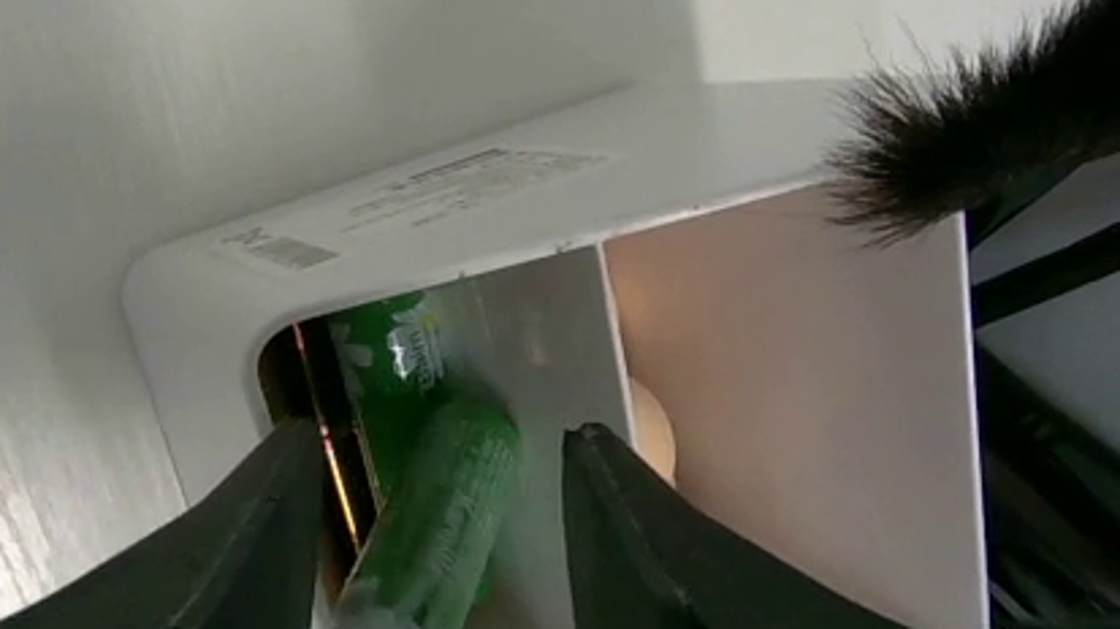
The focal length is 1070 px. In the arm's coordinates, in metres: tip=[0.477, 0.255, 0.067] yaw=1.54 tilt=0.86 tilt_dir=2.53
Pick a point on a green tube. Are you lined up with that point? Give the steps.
Green tube: at (402, 605)
Going straight down, the gripper lands at: (226, 342)
Offset right in the image ~ -0.005 m, after correcting for the viewing angle (in raw pixels, the point is right of the landing spot)
Offset up in the image ~ -0.023 m
Image right, in the arm's axes = (cos(yaw), sin(yaw)) = (cos(1.54), sin(1.54)) = (0.031, 1.000)
Image up, in the arm's axes = (-sin(yaw), cos(yaw)) = (-1.000, 0.031)
Move = offset right * image right + offset up * image up = -0.005 * (0.031, 1.000) + (-0.023) * (-1.000, 0.031) = (0.023, -0.006) m
New position = tip + move = (0.477, 0.255) + (0.023, -0.006) = (0.500, 0.249) m
Distance to move = sqrt(0.023**2 + (-0.006)**2) = 0.024 m
Lined up (within 0.02 m)? 0.024 >= 0.02, so no
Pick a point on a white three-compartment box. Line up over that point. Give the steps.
White three-compartment box: at (470, 185)
Going straight down, the gripper lands at: (226, 342)
Offset right in the image ~ 0.032 m
Offset up in the image ~ 0.032 m
Image right, in the arm's axes = (cos(yaw), sin(yaw)) = (cos(1.54), sin(1.54)) = (0.031, 1.000)
Image up, in the arm's axes = (-sin(yaw), cos(yaw)) = (-1.000, 0.031)
Move = offset right * image right + offset up * image up = 0.032 * (0.031, 1.000) + 0.032 * (-1.000, 0.031) = (-0.031, 0.033) m
New position = tip + move = (0.477, 0.255) + (-0.031, 0.033) = (0.446, 0.288) m
Distance to move = sqrt((-0.031)**2 + 0.033**2) = 0.045 m
Already lined up (within 0.02 m)? 0.045 >= 0.02, so no
